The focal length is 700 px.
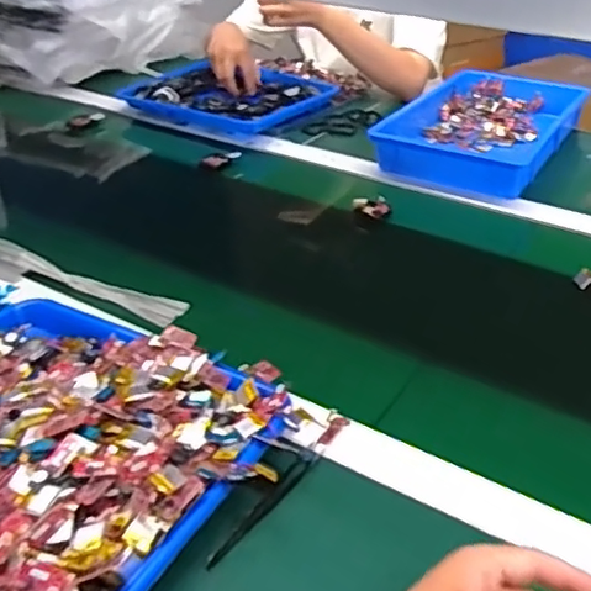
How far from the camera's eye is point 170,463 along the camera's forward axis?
0.556 meters

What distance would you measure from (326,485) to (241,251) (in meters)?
1.270

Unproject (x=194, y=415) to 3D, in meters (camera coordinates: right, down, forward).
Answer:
(-0.073, 0.087, 0.613)

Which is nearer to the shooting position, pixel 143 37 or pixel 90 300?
pixel 90 300

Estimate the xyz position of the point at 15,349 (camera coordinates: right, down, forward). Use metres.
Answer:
(-0.230, 0.036, 0.685)

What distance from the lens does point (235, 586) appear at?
21.90 inches

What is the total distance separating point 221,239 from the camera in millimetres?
1811

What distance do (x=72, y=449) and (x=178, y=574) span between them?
0.111 m

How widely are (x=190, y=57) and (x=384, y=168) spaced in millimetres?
695

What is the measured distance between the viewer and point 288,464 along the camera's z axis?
59.3cm

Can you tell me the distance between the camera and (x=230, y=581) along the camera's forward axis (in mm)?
555

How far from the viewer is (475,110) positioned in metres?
1.100

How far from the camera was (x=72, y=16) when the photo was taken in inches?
49.16

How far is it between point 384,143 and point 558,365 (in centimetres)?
64.0

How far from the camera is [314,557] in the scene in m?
0.581

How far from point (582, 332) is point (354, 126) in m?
0.579

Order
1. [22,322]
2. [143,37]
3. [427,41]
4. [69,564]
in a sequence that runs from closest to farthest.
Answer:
[69,564], [22,322], [427,41], [143,37]

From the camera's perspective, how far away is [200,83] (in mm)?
1244

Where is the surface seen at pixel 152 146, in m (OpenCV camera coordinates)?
(-0.299, -0.330, 1.563)

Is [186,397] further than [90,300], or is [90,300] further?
[90,300]

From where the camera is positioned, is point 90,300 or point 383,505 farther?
point 90,300

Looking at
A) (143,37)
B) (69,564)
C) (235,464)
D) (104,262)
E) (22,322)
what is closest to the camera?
(69,564)

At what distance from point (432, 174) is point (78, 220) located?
988mm
